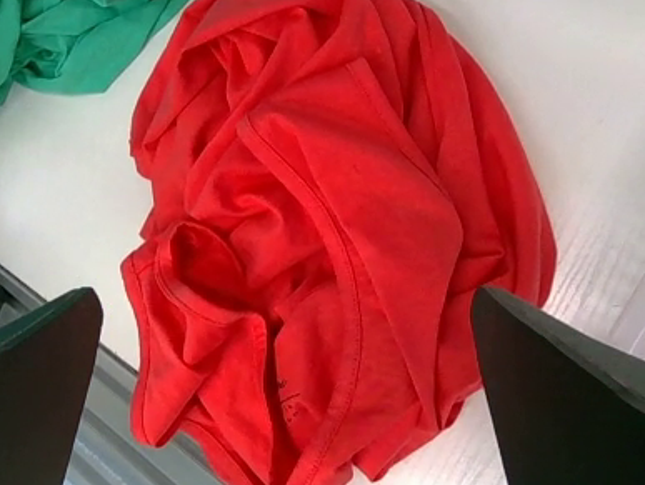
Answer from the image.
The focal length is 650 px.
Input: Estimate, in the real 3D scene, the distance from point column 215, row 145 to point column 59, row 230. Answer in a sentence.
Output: The Euclidean distance from point column 215, row 145 to point column 59, row 230 measures 0.198 meters.
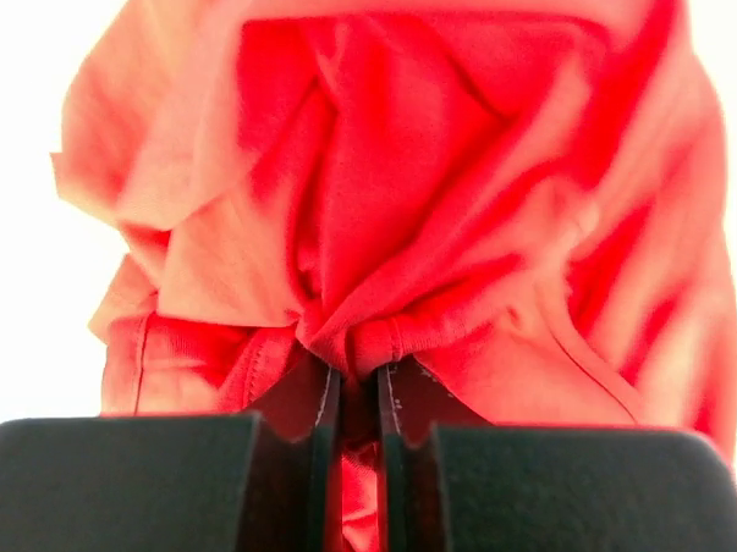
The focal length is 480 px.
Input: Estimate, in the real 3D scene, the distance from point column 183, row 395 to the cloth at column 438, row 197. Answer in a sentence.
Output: The Euclidean distance from point column 183, row 395 to the cloth at column 438, row 197 measures 0.084 meters.
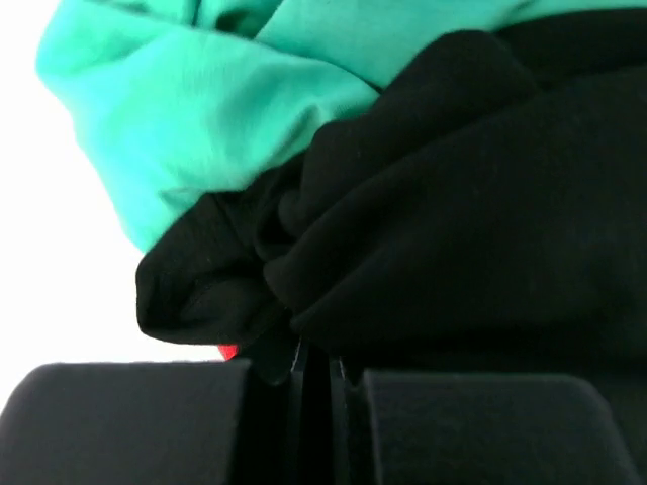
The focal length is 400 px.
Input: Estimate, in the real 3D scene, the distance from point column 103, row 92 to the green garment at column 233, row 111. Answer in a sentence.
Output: The Euclidean distance from point column 103, row 92 to the green garment at column 233, row 111 measures 0.052 meters.
